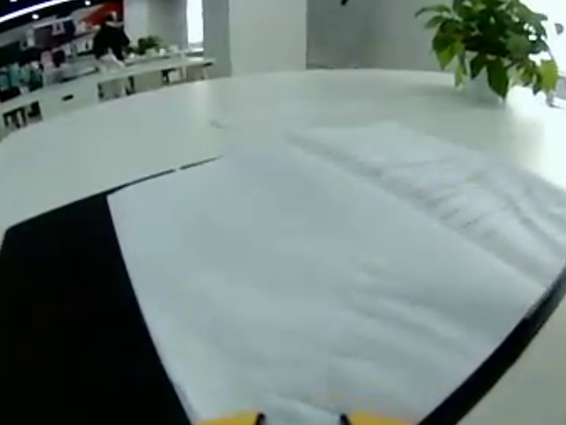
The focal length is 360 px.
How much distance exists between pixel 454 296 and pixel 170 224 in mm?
191

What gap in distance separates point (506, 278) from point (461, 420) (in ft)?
0.311

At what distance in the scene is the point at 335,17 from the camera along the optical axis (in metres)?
3.212

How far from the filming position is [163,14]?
588.1 centimetres

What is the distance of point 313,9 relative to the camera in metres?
3.415

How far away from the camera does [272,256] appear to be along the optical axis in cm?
20.4

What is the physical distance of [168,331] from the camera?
0.513 ft

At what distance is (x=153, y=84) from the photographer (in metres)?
4.330

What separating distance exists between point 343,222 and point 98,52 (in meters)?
4.533

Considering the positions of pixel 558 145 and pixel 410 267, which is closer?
pixel 410 267

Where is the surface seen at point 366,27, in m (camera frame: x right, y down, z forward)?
(0.755, -1.767, 2.952)

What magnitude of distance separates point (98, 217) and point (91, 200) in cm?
4.2

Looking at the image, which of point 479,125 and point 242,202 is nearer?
point 242,202

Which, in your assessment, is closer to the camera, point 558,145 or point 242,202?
point 242,202

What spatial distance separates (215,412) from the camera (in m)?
0.118

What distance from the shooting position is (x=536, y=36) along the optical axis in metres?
0.666

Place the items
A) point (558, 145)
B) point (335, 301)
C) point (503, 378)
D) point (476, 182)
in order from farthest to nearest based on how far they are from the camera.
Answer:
point (558, 145) → point (476, 182) → point (335, 301) → point (503, 378)

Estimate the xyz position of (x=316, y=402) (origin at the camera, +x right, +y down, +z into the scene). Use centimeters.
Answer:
(1.2, 7.2, 12.0)

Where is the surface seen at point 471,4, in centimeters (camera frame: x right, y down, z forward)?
(46.2, -55.1, 69.6)

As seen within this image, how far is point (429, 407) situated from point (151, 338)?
12.7 cm

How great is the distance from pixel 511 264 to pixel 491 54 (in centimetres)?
77.4

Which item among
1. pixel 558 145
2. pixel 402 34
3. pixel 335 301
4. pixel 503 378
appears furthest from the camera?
pixel 402 34

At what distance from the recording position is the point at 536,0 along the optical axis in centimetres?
166.7
